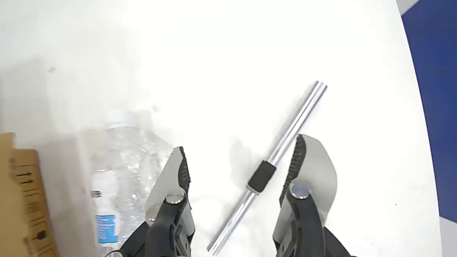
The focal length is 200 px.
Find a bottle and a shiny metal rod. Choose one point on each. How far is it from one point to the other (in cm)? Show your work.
Bottle: at (127, 166), depth ≈ 19.2 cm
Shiny metal rod: at (309, 101), depth ≈ 21.2 cm
Offset in the image plane ≈ 20.0 cm
Depth offset = 21.2 - 19.2 = 2.0 cm
Distance = √(offset in the image plane² + depth offset²) = √(20.0² + 2.0²) = 20.1 cm
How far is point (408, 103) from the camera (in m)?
0.209
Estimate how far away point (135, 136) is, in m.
0.208
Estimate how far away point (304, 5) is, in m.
0.214
